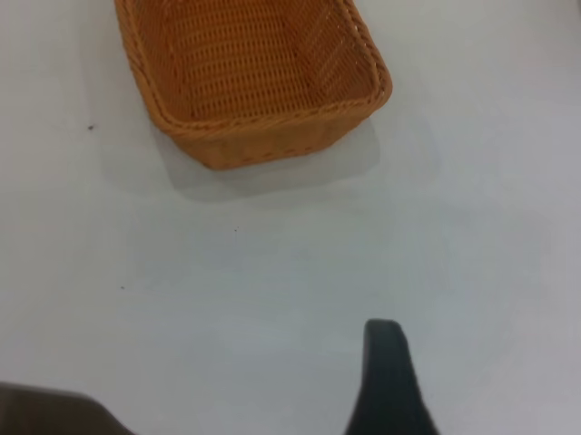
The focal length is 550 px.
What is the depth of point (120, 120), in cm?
53.0
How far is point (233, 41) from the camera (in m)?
0.569
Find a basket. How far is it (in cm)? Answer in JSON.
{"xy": [250, 76], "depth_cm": 54.8}
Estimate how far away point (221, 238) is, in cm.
47.5
